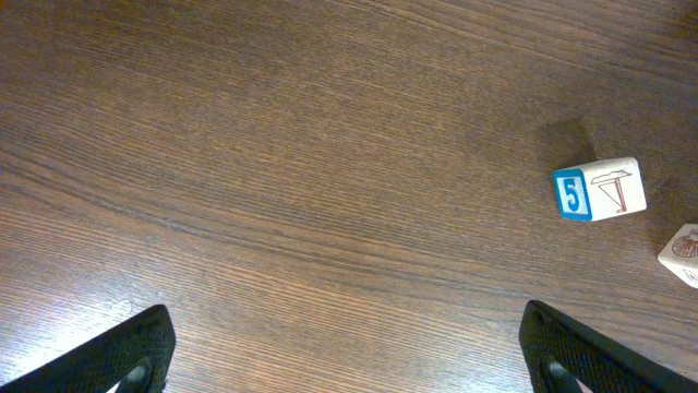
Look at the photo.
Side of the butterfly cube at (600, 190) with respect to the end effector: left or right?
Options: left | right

right

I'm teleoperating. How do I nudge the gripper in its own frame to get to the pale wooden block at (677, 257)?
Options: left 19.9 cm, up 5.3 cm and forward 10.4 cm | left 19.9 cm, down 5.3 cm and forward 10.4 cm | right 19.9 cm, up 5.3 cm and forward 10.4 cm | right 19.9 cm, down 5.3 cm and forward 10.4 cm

right 19.9 cm, down 5.3 cm and forward 10.4 cm

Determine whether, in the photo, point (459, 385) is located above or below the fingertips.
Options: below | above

below

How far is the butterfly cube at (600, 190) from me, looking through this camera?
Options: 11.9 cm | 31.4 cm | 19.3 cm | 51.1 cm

19.3 cm

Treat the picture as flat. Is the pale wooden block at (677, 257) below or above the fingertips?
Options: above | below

above

